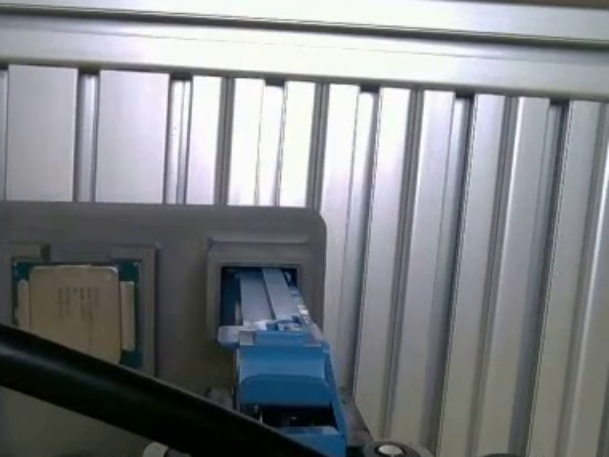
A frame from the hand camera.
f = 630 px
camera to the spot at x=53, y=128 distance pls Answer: 257 millimetres
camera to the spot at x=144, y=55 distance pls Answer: 260 millimetres
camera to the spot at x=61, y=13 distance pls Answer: 254 millimetres
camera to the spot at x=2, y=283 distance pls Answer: 249 millimetres
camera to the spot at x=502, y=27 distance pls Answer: 273 millimetres
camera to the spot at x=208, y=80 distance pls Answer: 264 millimetres
